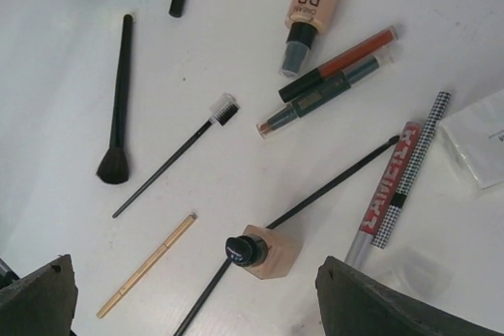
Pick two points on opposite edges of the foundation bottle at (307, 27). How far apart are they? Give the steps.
Physical span: about 3.1 cm
Endpoints: (286, 20), (321, 32)
Span in pixels = sqrt((321 - 286)^2 + (32 - 20)^2) = 37 px
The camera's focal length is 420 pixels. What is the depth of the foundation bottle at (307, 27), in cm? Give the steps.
Distance from the camera = focal length * physical span / span in pixels = 420 * 3.1 / 37 = 35.2 cm
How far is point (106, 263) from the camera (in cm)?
44.8
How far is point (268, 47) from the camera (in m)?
0.389
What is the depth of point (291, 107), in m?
0.360
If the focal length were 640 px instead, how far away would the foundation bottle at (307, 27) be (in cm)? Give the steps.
Distance from the camera = focal length * physical span / span in pixels = 640 * 3.1 / 37 = 53.6 cm
